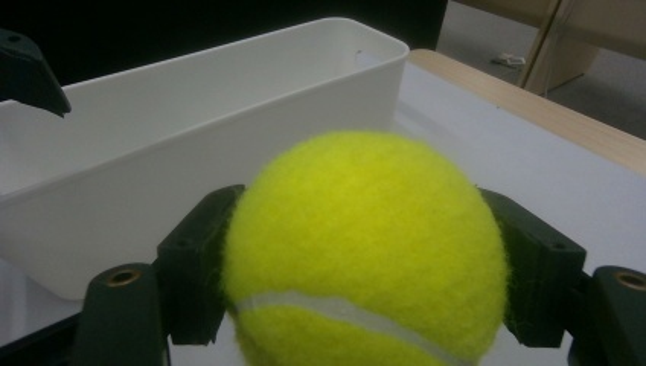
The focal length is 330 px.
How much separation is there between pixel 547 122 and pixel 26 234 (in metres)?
0.457

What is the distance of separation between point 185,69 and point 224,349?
0.621 feet

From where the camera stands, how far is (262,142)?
0.206 m

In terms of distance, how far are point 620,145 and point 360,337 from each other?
0.419m

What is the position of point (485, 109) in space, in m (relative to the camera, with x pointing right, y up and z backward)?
(0.173, 0.079, -0.352)

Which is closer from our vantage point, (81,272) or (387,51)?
(81,272)

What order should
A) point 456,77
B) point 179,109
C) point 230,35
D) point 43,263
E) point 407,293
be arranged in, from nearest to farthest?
point 407,293 → point 43,263 → point 179,109 → point 456,77 → point 230,35

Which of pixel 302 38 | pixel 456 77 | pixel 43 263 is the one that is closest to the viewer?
pixel 43 263

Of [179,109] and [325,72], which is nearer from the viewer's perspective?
[179,109]

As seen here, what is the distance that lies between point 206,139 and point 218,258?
131 millimetres

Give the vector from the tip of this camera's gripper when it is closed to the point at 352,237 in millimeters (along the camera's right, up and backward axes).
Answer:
(-4, -2, 62)

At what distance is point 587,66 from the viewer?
5.703 feet

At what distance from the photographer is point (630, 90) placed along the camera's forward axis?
1.641 meters

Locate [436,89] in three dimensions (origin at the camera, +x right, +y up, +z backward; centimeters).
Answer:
(13.2, 10.8, -38.3)

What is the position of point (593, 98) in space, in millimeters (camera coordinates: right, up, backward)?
(1324, 412, -1607)

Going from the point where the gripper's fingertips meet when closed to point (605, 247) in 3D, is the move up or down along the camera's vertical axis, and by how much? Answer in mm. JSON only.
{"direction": "down", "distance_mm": 38}

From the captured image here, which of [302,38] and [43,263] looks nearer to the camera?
[43,263]

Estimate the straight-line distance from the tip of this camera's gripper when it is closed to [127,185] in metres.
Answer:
0.124

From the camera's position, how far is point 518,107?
39.5 centimetres

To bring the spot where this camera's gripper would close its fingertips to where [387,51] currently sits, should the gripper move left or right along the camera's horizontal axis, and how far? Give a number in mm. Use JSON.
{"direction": "right", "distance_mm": 42}

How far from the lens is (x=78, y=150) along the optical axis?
226 mm

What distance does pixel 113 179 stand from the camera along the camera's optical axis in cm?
16.3

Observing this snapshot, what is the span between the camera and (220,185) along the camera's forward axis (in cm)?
20.6

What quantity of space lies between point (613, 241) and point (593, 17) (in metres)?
1.477

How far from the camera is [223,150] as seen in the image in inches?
7.55

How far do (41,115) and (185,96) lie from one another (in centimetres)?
8.7

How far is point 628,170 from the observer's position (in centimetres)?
27.9
